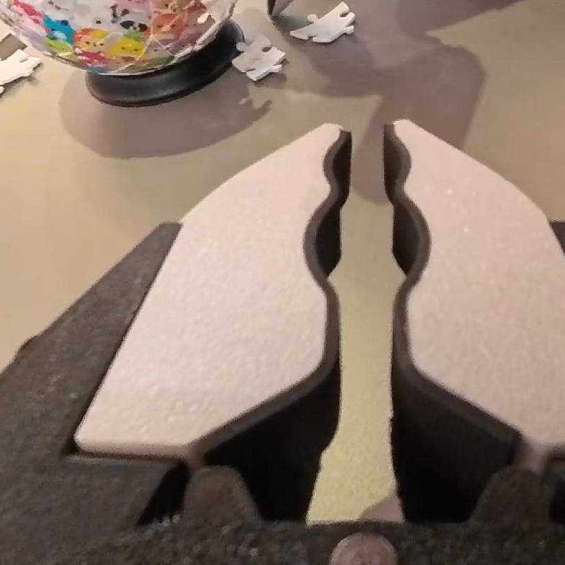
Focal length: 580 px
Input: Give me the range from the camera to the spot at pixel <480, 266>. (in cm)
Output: 8.4 centimetres
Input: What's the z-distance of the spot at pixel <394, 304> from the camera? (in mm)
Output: 201 millimetres
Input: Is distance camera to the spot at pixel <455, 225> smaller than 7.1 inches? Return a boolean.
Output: true
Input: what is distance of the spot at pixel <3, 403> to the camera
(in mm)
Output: 77 millimetres
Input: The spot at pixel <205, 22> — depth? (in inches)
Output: 10.5 inches
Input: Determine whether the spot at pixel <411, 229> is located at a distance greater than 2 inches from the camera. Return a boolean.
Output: true
